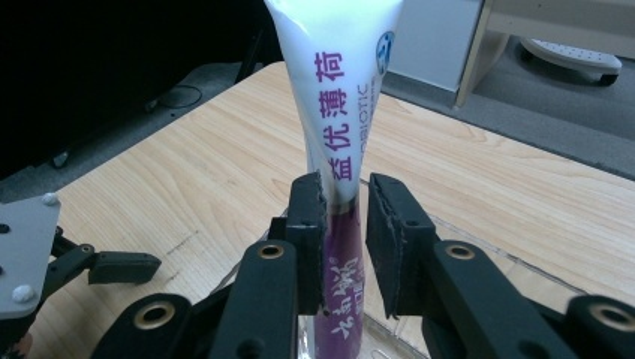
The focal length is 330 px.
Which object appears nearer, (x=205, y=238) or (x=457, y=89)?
(x=205, y=238)

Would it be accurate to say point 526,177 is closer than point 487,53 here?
Yes

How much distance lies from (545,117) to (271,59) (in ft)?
3.749

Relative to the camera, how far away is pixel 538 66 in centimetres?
155.3

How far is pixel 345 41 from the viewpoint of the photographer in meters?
0.076

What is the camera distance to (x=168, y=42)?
4.491ft

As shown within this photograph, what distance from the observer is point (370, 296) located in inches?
8.76

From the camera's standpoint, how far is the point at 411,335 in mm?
204

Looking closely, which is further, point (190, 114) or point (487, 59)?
point (487, 59)

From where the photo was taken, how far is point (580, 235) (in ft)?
0.818

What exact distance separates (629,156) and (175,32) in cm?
178.2

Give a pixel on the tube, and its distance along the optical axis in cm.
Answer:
[340, 141], 8.5 cm

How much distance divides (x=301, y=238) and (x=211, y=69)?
1.865 m

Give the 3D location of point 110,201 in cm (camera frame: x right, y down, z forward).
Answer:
(-19.2, 2.0, 30.0)

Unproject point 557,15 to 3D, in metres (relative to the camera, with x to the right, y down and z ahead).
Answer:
(0.742, -0.504, 0.994)

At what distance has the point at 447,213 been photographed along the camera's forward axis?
0.271 m

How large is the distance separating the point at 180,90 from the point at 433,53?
1.197 meters

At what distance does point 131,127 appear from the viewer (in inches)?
56.96
